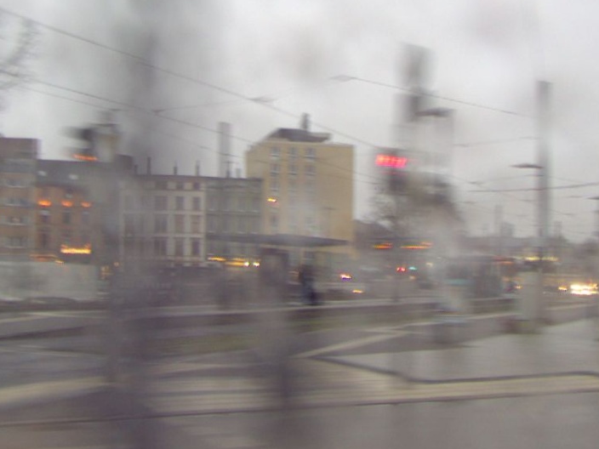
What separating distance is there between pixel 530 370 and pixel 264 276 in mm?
21123

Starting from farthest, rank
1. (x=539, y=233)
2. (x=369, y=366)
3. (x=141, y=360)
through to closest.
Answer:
(x=539, y=233) > (x=369, y=366) > (x=141, y=360)

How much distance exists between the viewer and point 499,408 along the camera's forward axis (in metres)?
9.52

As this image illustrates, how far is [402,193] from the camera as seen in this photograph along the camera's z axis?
476 inches

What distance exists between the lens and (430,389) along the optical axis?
11174 mm

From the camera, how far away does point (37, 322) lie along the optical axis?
65.4ft

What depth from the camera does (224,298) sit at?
2985mm

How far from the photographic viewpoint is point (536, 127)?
26.3 metres

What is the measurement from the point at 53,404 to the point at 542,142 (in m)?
20.1

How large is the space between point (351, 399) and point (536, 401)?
216 centimetres

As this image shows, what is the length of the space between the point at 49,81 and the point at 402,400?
6334mm

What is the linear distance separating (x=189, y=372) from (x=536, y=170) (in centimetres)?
2439

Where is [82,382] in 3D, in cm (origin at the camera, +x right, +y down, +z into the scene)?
(-286, 200, 1077)

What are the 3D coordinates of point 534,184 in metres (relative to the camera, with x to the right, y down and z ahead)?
(7.05, -1.12, 26.27)

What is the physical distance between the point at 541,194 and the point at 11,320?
15.9 metres

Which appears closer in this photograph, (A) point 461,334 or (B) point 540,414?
(B) point 540,414

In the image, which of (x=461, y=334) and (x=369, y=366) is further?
(x=461, y=334)

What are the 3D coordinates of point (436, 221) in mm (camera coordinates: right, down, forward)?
(2781, -40, 17628)

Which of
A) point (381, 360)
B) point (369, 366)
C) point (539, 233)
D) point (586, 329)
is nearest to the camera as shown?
point (369, 366)

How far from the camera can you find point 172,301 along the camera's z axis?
2947mm

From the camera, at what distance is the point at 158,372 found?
115 inches

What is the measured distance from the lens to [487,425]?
8.53m

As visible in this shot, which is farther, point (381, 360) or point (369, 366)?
point (381, 360)
